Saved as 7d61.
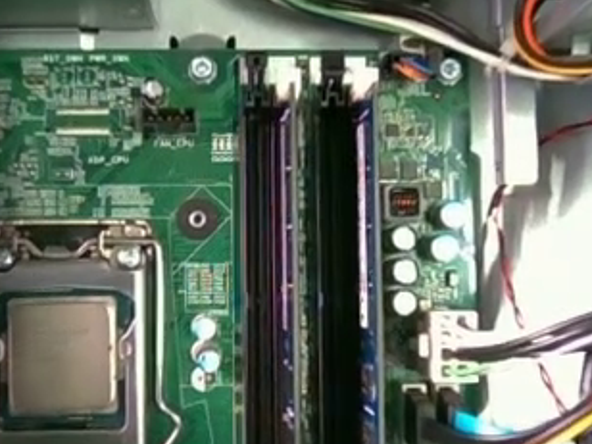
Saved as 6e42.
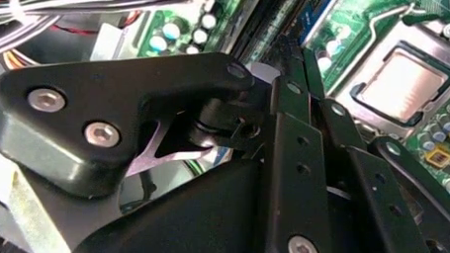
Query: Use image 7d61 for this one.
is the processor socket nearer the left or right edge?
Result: Left
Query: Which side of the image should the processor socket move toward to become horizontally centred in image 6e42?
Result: Left
